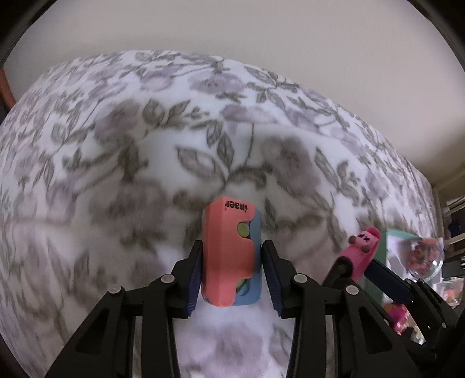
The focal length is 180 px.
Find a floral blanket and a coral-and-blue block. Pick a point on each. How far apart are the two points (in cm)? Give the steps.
Floral blanket: at (116, 162), depth ≈ 14.2 cm
Coral-and-blue block: at (230, 256), depth ≈ 10.3 cm
Difference across the image ≈ 13.0 cm
Depth difference = 14.2 - 10.3 = 3.9 cm
Total distance = √(difference across the image² + depth difference²) = √(13.0² + 3.9²) = 13.6 cm
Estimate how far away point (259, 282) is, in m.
0.11
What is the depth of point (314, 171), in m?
0.18
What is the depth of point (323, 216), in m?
0.16
